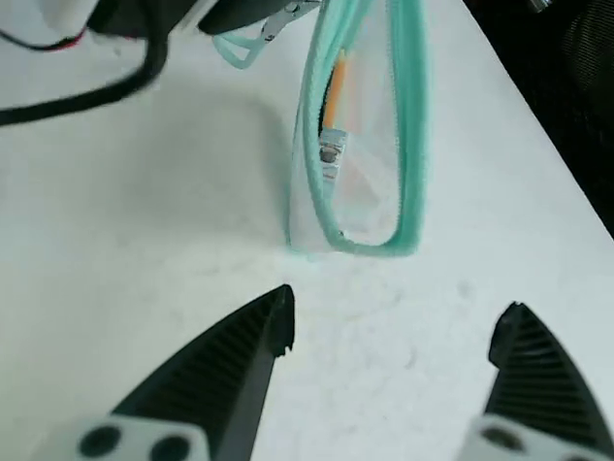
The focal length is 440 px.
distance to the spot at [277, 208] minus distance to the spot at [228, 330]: 22.8 cm.
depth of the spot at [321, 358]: 32.3 cm.
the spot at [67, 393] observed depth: 27.1 cm.
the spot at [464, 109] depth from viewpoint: 42.1 cm.
